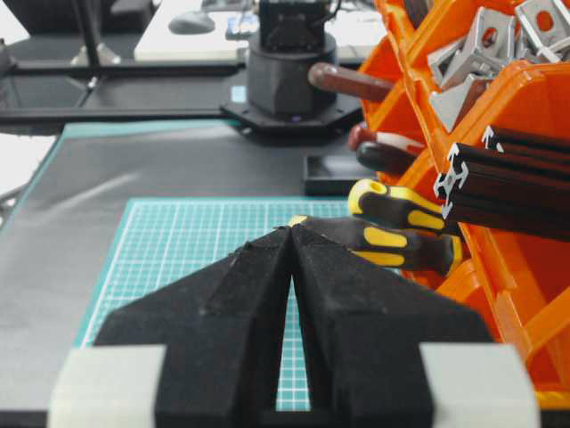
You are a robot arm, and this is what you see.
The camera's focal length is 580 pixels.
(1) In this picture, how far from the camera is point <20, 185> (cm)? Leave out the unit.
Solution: 66
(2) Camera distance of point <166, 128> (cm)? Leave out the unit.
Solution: 75
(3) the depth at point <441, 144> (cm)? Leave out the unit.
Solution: 25
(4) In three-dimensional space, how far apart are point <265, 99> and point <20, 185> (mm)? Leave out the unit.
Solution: 314
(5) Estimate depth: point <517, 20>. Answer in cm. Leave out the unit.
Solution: 28
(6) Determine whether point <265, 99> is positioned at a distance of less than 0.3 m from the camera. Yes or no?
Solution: No
